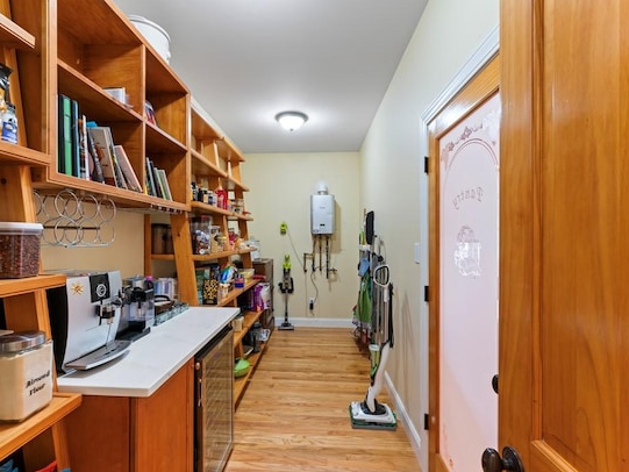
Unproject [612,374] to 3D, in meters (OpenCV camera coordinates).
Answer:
(0.42, 0.19, 0.46)

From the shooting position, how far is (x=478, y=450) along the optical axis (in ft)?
4.32

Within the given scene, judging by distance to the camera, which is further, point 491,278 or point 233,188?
point 233,188

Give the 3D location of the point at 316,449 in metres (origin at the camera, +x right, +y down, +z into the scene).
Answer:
(0.01, 1.39, 2.03)

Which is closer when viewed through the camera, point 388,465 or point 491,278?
point 491,278

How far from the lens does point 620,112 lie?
45 centimetres

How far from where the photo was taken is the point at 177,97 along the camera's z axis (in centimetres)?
195

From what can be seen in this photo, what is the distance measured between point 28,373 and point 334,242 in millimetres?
4102

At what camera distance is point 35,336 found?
2.70 ft

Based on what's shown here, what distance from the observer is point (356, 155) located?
474cm

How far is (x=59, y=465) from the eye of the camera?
0.92m

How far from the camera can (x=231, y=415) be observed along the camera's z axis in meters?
1.98

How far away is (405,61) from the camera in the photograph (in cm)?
225

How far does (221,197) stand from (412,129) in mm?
1657

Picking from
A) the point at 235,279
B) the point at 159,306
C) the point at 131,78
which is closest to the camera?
the point at 131,78

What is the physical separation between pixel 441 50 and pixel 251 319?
2687 mm

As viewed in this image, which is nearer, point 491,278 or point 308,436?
point 491,278

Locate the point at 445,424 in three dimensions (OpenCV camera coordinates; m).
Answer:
(0.68, 0.98, 1.65)

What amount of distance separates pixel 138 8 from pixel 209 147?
3.71 feet

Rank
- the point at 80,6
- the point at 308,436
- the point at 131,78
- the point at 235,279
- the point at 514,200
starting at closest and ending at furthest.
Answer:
the point at 514,200
the point at 80,6
the point at 131,78
the point at 308,436
the point at 235,279

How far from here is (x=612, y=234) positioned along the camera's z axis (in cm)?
46

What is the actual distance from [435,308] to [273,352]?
2.38 metres

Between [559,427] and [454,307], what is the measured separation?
3.42ft
